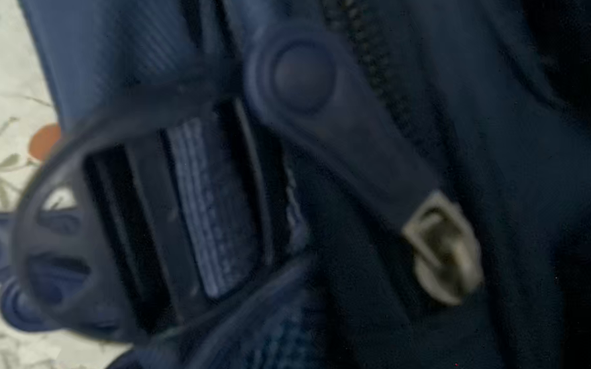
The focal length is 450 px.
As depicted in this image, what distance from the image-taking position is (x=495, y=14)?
8.6 cm

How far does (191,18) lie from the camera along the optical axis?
74mm

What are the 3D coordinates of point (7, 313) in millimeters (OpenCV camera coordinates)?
(-60, 25, 84)

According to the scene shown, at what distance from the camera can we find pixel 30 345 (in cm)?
8.9

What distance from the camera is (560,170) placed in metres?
0.093

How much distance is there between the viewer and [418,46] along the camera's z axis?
0.079 m

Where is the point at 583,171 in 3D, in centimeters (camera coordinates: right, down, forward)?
(5.3, -0.2, 9.5)

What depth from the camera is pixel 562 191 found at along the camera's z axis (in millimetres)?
94

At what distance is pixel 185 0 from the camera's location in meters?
0.074

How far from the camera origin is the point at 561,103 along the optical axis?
0.301ft

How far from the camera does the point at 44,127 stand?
8.7cm
